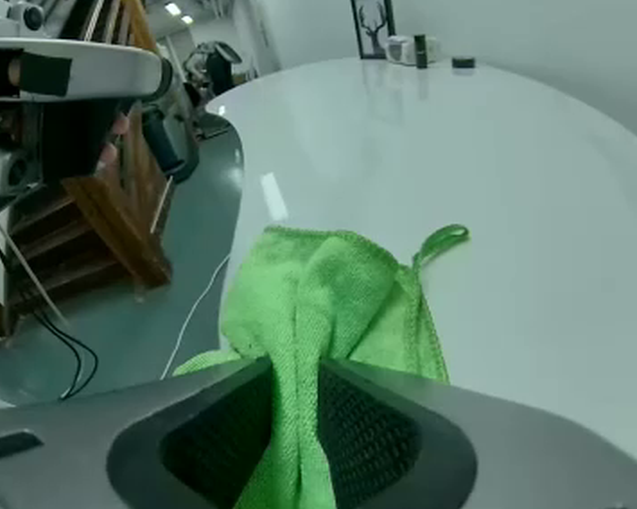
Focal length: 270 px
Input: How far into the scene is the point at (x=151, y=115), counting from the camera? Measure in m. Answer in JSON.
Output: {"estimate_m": 1.786}
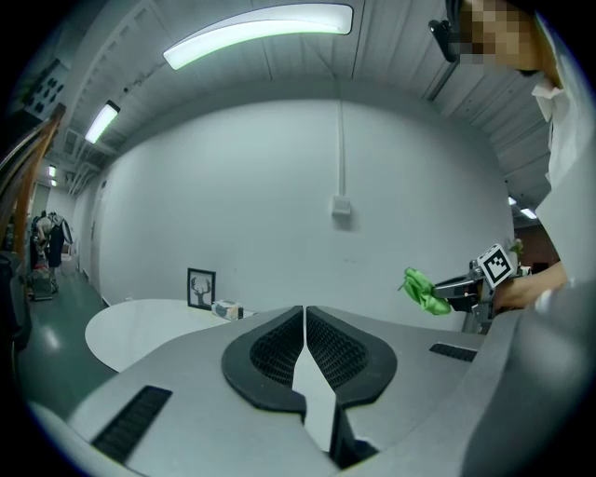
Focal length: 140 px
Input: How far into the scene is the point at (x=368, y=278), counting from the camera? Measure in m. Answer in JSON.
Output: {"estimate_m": 0.644}
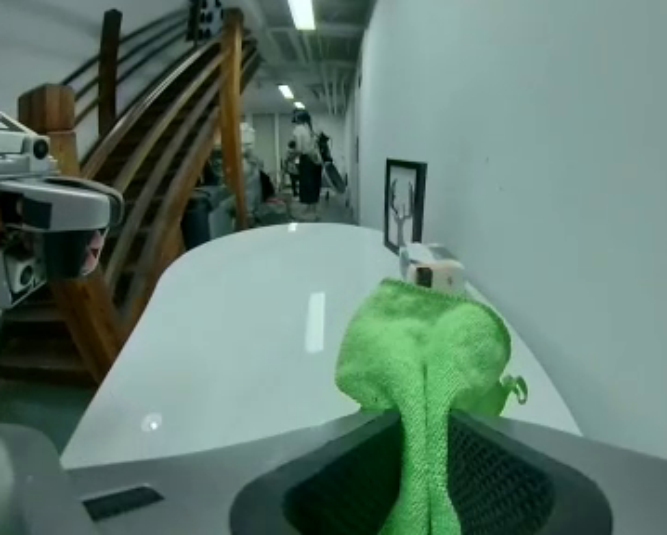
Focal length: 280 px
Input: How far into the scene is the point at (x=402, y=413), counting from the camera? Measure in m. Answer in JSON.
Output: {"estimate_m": 0.102}
